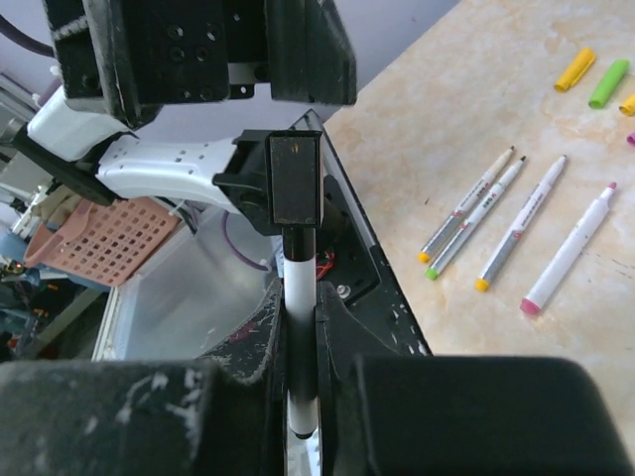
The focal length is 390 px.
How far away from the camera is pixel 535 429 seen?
3.1cm

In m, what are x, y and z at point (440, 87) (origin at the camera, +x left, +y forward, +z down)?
(-0.148, 0.468, -0.186)

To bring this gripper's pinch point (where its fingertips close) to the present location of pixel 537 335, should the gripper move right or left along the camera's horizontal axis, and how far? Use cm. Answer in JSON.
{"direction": "right", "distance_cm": 15.1}

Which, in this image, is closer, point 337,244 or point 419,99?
point 337,244

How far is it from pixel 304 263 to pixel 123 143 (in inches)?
16.55

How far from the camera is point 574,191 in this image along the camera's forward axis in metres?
0.29

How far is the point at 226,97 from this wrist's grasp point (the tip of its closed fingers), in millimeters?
89

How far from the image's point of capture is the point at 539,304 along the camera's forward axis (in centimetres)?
26.1

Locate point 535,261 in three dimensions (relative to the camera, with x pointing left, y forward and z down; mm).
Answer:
(-161, 285, 15)

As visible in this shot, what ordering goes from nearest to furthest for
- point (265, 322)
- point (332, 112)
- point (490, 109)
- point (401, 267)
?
point (265, 322)
point (401, 267)
point (490, 109)
point (332, 112)

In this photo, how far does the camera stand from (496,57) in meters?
0.43

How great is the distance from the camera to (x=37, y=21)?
0.52 metres

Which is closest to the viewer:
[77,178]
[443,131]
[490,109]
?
[490,109]

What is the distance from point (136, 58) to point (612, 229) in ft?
0.98

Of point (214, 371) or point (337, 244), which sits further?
point (337, 244)

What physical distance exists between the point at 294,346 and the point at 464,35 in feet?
1.69

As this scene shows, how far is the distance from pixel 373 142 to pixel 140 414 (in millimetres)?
498

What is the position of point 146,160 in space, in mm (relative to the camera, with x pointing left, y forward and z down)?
(184, 415, -87)

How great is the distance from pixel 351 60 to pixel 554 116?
31.9 centimetres

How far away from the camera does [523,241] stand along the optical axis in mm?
299

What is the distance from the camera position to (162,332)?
24.00 inches

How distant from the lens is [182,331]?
22.51 inches

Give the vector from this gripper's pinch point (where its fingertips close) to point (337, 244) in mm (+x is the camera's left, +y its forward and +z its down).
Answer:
(-26, 279, -17)

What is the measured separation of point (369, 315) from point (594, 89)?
27.4cm

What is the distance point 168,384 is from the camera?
0.110 ft

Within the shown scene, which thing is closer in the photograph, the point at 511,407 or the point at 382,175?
the point at 511,407

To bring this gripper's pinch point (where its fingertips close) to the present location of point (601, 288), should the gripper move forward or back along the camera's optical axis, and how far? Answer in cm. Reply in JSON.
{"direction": "forward", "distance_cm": 9.9}
